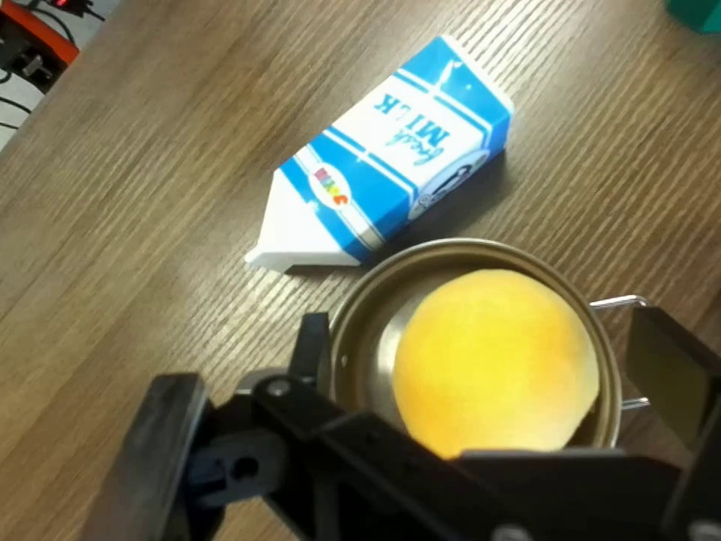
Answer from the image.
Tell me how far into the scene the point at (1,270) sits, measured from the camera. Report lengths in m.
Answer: 0.266 m
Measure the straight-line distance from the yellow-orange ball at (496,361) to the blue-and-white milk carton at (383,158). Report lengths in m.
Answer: 0.078 m
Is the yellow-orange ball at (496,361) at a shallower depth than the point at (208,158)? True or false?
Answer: true
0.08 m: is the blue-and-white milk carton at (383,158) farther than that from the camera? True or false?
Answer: true
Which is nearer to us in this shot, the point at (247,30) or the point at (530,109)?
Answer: the point at (530,109)
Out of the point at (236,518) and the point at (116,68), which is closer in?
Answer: the point at (236,518)
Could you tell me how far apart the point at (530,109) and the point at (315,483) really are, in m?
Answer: 0.179 m
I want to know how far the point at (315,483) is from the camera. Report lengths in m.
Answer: 0.096 m
